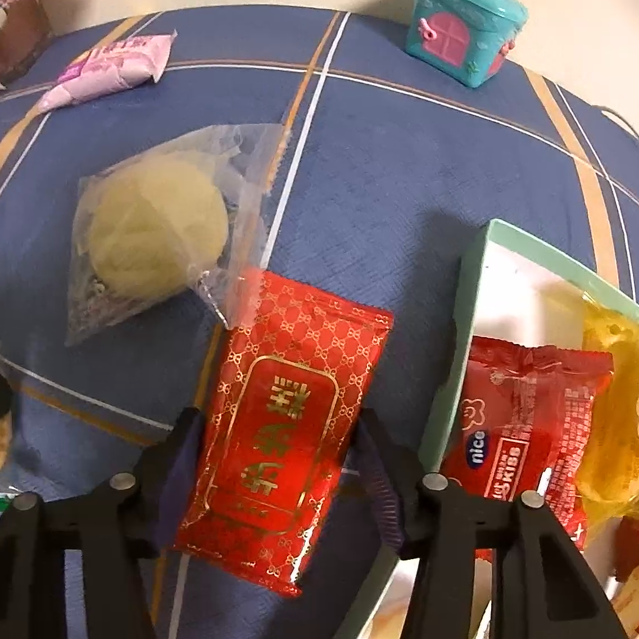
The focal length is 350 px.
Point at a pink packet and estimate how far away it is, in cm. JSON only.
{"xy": [119, 66], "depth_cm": 16.5}
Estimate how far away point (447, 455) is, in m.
0.095
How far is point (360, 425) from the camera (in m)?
0.107
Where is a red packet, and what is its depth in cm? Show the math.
Pixel: (294, 375)
Endpoints: (209, 409), (344, 456)
Apparent size = sqrt((344 - 209)^2 + (456 - 409)^2) = 143 px
True size ≈ 4.7 cm
Distance from the camera = focal length * true size / apparent size = 350 * 4.7 / 143 = 11.5 cm
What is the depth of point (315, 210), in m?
0.152
